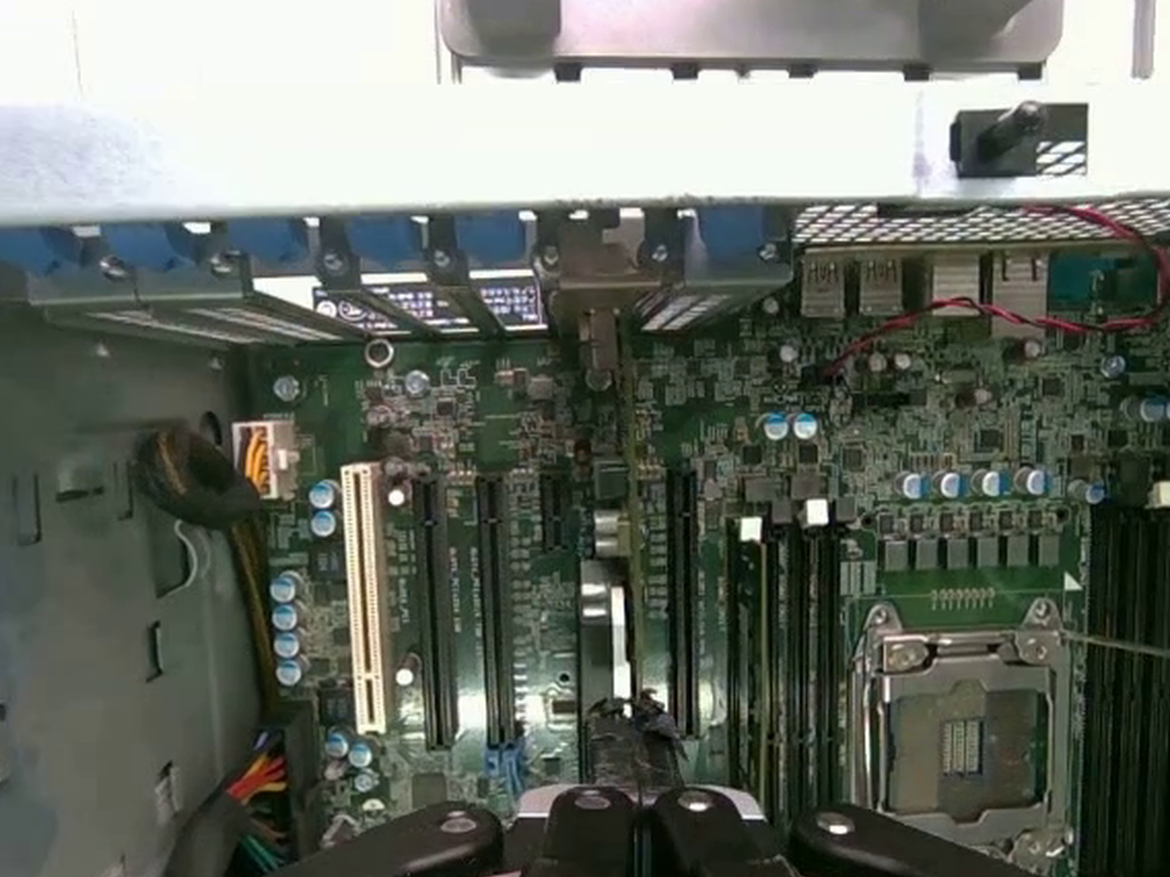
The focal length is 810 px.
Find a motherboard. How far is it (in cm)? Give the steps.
Pixel: (781, 546)
Opposite edges: (267, 518), (1094, 575)
Span in pixels = sqrt((1094 - 267)^2 + (575 - 518)^2) = 829 px
Physical span: about 27.7 cm
Distance = focal length * physical span / span in pixels = 810 * 27.7 / 829 = 27.1 cm
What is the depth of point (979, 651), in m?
0.271
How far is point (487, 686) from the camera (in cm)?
26.8
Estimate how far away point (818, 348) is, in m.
0.262
